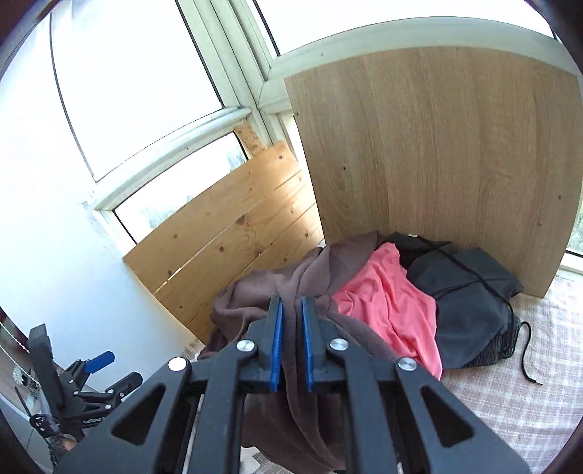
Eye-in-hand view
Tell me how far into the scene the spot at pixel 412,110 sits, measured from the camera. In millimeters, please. The depth is 248mm.
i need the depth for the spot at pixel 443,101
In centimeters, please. 21.3cm.
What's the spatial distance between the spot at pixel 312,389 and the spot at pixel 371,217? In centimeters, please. Around 37.0cm.
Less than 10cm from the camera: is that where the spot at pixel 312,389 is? Yep.
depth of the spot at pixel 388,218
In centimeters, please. 37.4cm from the camera.
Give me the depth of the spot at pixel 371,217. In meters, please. Approximately 0.392m.
